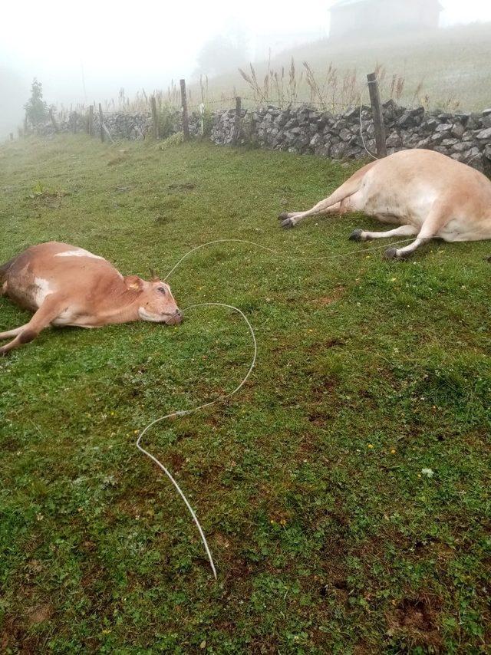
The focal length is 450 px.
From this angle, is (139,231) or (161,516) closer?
(161,516)

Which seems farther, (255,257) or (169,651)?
(255,257)

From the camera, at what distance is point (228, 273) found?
6.57 metres

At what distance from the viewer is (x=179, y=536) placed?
2789mm

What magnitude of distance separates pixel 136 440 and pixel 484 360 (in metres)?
3.02

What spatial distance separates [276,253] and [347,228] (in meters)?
1.51

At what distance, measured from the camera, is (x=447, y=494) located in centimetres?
293

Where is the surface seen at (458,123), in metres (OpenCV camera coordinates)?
(4.48, -4.30, 9.42)

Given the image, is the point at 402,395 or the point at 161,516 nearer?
the point at 161,516

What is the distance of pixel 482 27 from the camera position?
4728 cm

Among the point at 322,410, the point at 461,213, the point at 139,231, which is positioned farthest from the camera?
the point at 139,231

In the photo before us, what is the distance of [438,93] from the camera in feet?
57.6

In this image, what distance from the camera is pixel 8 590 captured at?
2508mm

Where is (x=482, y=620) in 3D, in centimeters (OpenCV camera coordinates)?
(120, 149, 228)

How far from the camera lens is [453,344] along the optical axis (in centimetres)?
426

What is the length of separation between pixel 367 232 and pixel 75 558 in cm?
607

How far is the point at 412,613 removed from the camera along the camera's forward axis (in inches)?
92.4

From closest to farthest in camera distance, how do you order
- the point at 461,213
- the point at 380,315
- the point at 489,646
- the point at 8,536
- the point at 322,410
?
1. the point at 489,646
2. the point at 8,536
3. the point at 322,410
4. the point at 380,315
5. the point at 461,213

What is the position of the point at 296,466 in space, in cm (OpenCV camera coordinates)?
(36, 99, 319)

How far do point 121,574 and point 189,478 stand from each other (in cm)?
76

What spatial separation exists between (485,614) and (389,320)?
9.61ft

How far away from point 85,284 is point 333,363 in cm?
309

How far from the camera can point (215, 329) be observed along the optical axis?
4.91 meters
